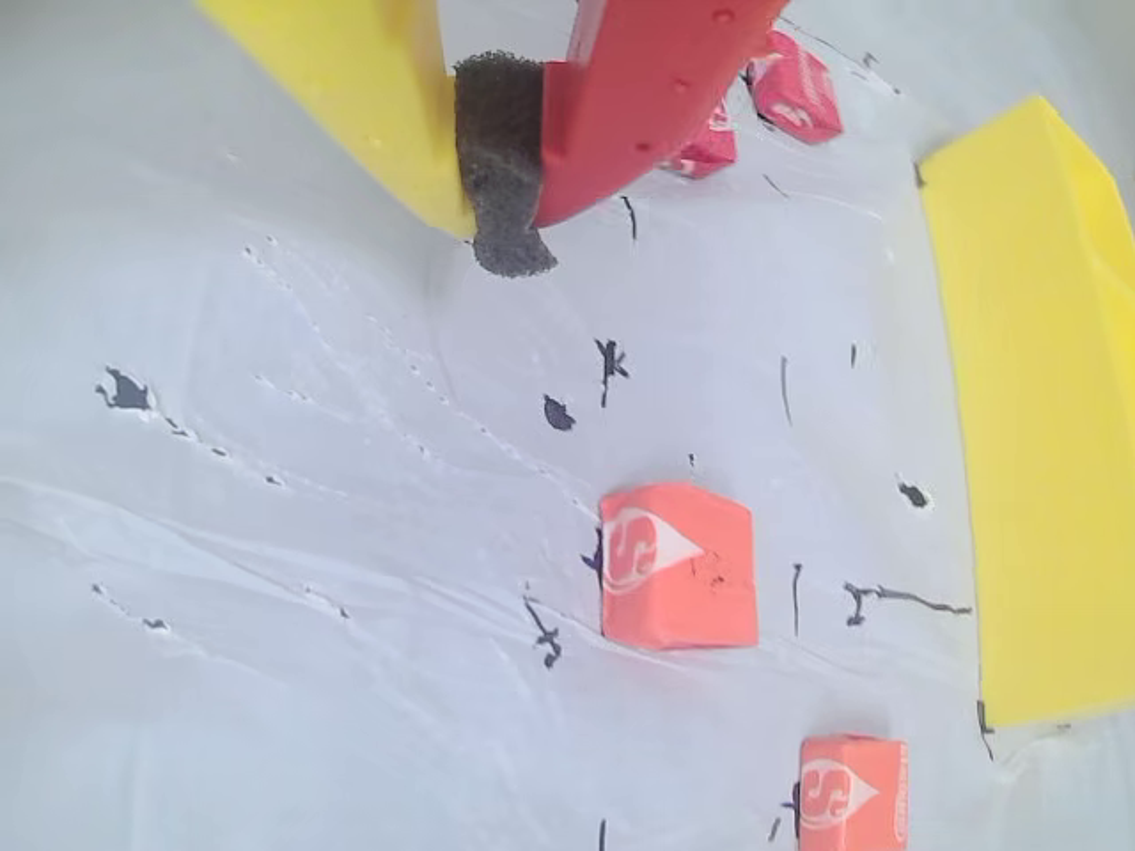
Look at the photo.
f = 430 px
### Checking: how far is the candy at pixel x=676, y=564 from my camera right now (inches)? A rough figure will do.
around 10 in

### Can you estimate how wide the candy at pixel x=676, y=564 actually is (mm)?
around 100 mm

